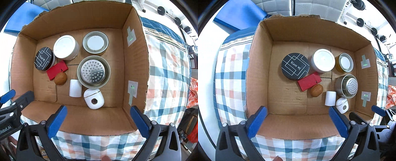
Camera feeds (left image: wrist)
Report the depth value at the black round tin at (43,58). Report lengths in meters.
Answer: 0.17
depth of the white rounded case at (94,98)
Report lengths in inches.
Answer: 7
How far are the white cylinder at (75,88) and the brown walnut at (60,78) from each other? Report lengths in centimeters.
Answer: 5
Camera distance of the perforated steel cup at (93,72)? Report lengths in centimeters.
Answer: 14
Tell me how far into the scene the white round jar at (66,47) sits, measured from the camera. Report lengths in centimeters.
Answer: 16
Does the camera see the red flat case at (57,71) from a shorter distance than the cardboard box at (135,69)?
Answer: no
